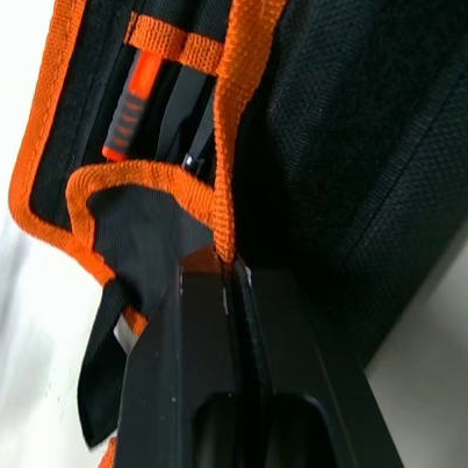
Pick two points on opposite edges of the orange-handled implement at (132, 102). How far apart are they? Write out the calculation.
Actual size ≈ 3.4 cm
Edge pixels: (112, 161), (150, 54)
Apparent size = √((150 - 112)² + (161 - 54)²) = 114 px
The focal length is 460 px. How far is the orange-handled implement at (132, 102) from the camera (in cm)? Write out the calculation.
Distance = focal length × actual size / apparent size = 460 × 3.4 / 114 = 13.7 cm
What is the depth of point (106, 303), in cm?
15.8
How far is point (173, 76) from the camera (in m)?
0.133
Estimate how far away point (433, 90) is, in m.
0.076
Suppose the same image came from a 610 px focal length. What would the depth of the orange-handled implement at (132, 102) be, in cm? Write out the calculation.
Distance = focal length × actual size / apparent size = 610 × 3.4 / 114 = 18.2 cm
